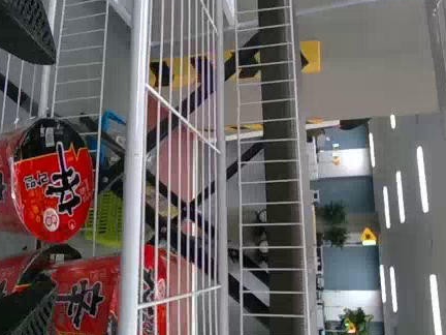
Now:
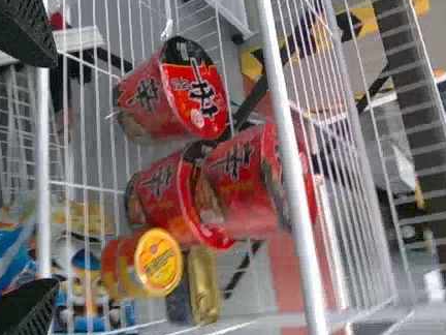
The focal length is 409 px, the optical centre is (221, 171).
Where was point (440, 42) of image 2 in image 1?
[337, 92]
